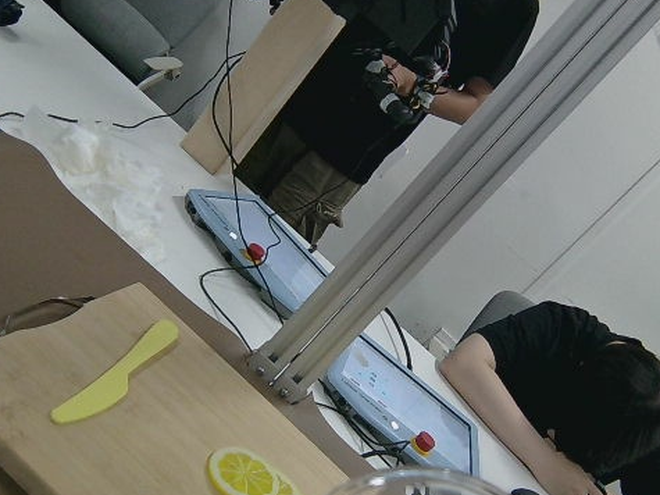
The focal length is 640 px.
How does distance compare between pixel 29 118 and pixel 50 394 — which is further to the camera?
pixel 29 118

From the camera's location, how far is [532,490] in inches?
45.28

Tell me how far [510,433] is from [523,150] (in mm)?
812

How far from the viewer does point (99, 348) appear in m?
0.515

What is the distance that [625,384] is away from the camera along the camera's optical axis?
3.826ft

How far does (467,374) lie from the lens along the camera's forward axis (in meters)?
1.254

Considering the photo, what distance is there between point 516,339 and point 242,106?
73.4 centimetres

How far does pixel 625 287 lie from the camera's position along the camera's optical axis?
238.8 centimetres

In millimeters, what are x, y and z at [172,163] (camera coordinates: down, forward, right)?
(-156, 1220, -292)

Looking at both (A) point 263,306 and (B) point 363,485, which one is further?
(A) point 263,306

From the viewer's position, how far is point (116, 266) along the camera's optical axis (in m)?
0.651

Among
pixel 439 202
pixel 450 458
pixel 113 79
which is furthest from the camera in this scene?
pixel 113 79

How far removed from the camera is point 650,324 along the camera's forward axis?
2394 mm

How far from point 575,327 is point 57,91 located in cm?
112.1

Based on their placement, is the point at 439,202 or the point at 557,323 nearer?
the point at 439,202

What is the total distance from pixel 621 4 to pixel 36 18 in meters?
1.182

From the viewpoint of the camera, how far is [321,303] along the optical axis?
62.1 cm

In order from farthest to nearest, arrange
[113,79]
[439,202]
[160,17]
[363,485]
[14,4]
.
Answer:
[160,17], [113,79], [14,4], [439,202], [363,485]

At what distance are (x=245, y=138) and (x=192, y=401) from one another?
0.831 m

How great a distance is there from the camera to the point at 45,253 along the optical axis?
595 mm

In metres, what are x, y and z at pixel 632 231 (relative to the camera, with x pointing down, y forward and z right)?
(-0.060, 2.338, 1.126)

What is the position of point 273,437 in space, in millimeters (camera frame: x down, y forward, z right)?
(169, 572, -51)

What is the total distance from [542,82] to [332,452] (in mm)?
397
